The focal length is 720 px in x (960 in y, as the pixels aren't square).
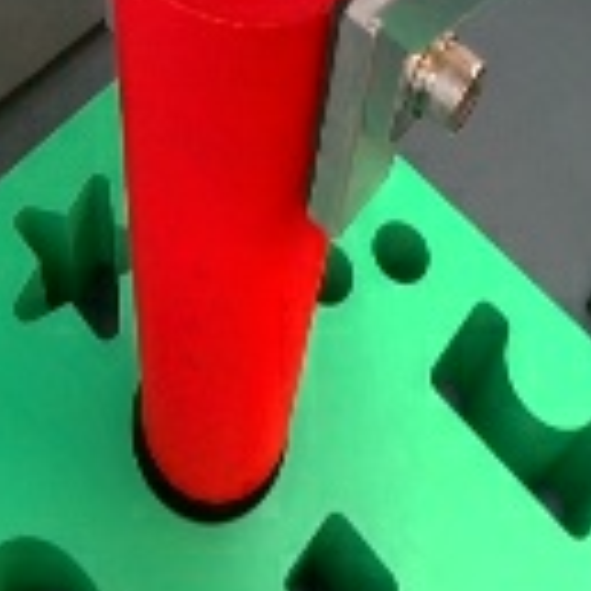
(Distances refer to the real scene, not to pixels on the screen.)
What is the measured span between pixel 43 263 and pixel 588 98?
0.961 ft

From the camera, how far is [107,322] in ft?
1.001

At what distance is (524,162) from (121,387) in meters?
0.233

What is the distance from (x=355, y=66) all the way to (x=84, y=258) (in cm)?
20.8

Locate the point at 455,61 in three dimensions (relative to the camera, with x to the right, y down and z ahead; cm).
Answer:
(2.5, -2.7, 11.5)

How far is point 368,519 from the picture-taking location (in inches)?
9.34

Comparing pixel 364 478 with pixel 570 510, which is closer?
pixel 364 478

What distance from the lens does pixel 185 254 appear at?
0.143m

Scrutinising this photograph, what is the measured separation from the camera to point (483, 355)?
0.953ft

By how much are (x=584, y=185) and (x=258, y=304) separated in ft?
0.892

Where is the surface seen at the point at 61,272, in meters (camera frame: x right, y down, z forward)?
(-0.096, -0.007, 0.287)

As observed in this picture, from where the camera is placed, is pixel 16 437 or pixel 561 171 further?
pixel 561 171

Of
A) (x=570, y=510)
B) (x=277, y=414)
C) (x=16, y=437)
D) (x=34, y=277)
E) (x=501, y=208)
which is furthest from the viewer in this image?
(x=501, y=208)

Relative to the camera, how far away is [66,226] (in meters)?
0.270

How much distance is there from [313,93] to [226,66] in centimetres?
1.7

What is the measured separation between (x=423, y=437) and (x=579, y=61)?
0.238 m

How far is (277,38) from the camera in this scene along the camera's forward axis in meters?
0.108

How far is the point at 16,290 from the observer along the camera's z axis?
0.249 metres

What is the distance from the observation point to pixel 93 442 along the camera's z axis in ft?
0.761

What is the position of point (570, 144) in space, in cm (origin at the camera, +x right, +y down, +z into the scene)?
(14.0, -5.9, 38.7)

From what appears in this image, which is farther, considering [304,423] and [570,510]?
[570,510]

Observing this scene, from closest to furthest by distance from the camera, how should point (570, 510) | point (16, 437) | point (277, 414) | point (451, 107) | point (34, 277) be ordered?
1. point (451, 107)
2. point (277, 414)
3. point (16, 437)
4. point (34, 277)
5. point (570, 510)

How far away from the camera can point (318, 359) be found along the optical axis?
10.12 inches
